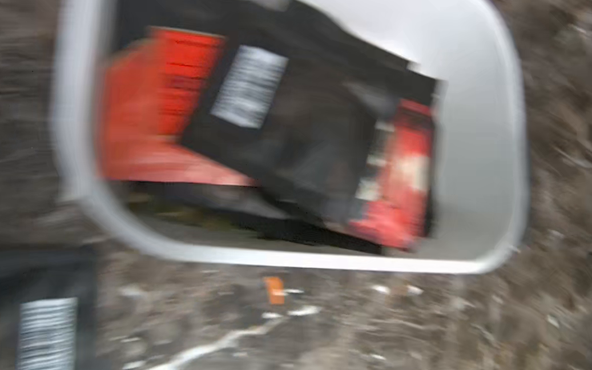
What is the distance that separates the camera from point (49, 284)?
174 mm

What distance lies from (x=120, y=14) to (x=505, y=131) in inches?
8.64

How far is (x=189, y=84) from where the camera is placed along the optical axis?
172mm

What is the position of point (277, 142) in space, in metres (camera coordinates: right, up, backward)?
(-0.009, 0.019, -0.182)

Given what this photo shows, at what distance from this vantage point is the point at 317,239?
0.195 m

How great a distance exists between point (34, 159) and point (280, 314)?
0.486 ft

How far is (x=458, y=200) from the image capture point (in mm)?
245

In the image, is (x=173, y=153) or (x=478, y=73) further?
(x=478, y=73)

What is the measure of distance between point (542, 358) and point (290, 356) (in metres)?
0.227

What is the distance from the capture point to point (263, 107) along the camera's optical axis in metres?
0.181

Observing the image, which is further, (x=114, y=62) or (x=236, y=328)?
(x=236, y=328)

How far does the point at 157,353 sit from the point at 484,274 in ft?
0.795

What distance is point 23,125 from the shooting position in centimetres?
18.3

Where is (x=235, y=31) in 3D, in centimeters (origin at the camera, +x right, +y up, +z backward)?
(-2.9, 6.7, -18.2)

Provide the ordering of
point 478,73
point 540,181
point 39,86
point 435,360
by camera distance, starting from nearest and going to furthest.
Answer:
point 39,86 → point 478,73 → point 435,360 → point 540,181

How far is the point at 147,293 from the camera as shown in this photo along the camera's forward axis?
19.3cm

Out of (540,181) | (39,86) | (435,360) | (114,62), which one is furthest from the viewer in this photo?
(540,181)

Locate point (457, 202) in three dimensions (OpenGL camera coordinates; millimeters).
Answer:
(101, -11, -245)

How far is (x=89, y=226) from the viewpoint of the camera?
18.8 centimetres

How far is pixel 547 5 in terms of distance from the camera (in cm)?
39.9

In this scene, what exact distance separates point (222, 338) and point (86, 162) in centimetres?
11.5

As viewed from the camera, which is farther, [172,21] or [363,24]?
[363,24]

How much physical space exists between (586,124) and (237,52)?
38.3 centimetres
